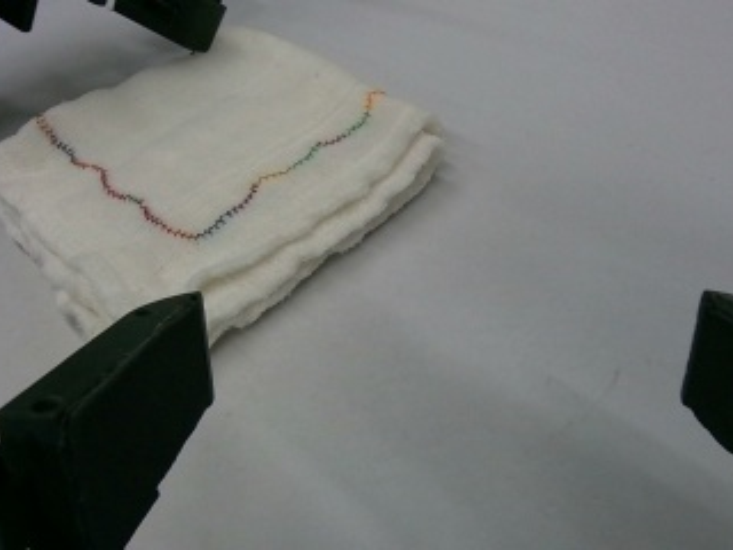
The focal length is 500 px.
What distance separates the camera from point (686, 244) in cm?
14.4

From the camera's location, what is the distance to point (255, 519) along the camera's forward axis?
0.414ft

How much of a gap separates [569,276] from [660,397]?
0.139 ft

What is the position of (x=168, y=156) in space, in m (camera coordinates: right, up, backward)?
(-0.075, 0.045, -0.195)

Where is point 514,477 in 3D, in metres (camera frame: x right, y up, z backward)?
(0.036, -0.049, -0.118)

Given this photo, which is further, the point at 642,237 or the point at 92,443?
the point at 642,237

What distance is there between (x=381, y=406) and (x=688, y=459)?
7.6cm

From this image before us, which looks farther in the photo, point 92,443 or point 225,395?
point 225,395

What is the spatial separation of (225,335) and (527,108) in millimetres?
142

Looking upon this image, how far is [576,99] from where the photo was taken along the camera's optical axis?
0.19 metres

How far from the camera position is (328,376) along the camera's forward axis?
14.5 cm

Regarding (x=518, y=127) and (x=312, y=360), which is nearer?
(x=312, y=360)

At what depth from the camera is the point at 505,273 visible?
152 mm

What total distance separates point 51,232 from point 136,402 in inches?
5.62

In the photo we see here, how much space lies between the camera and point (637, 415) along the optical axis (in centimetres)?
12.0

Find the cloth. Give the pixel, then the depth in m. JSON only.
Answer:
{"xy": [214, 195], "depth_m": 0.178}

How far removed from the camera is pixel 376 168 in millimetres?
171

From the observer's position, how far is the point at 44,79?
29.1 cm
